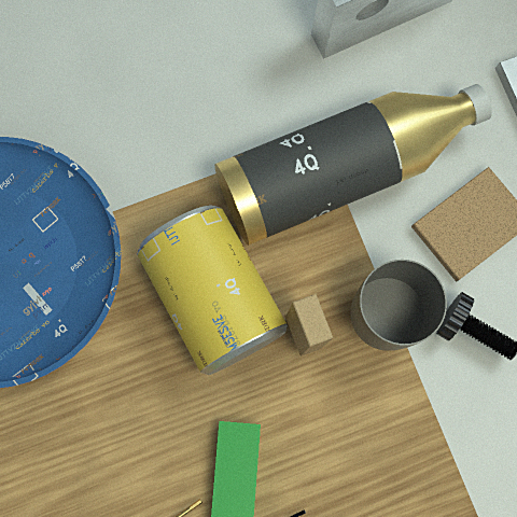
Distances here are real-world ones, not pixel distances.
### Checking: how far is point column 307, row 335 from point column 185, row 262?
10.3 centimetres

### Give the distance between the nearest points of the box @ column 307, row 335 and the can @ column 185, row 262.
0.4 centimetres

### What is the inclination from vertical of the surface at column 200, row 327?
53 deg

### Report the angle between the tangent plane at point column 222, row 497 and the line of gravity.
90 deg

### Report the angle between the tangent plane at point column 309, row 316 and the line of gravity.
90 deg

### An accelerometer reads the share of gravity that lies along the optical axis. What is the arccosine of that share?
11 deg

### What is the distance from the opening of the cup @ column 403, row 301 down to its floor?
6.6 centimetres

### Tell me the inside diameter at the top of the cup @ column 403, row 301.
6.1 centimetres

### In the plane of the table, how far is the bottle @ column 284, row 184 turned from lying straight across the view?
23 deg

